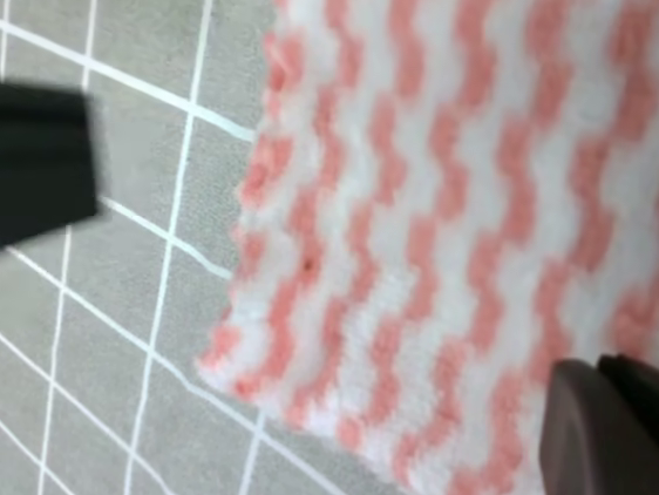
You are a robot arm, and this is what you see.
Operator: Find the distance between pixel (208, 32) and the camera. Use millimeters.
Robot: about 186 mm
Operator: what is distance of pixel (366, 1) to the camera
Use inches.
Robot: about 6.0 in
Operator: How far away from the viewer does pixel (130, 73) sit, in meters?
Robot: about 0.208 m
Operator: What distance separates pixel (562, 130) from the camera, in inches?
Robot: about 5.2 in
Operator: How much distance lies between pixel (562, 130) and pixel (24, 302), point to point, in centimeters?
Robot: about 21.7 cm
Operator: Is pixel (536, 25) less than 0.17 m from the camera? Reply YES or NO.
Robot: YES
